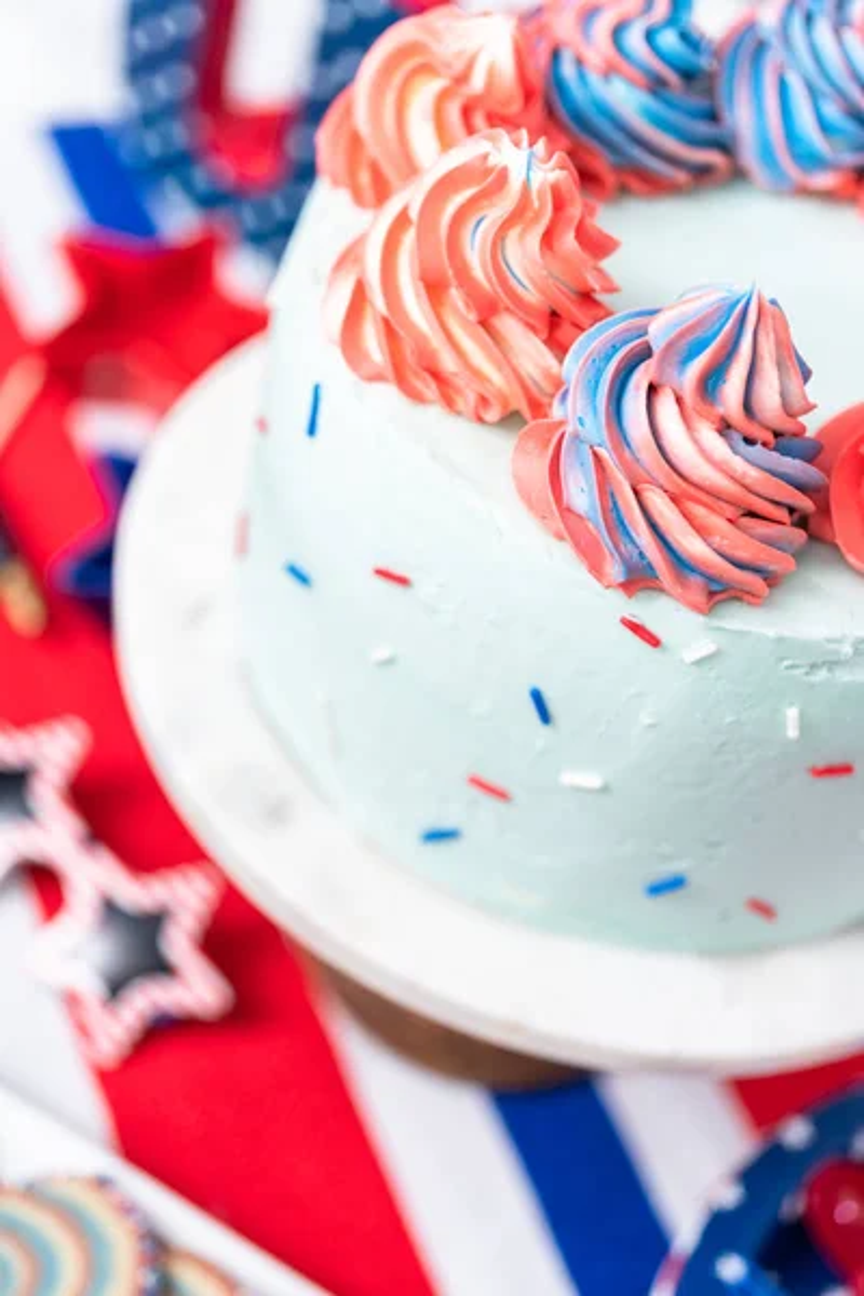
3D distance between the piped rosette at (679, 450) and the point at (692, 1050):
10.6 cm
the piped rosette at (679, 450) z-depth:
37.0 cm
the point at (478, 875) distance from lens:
42.0 cm
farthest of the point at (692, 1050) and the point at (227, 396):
the point at (227, 396)
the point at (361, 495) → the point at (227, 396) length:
9.6 cm
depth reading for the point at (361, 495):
38.8 cm
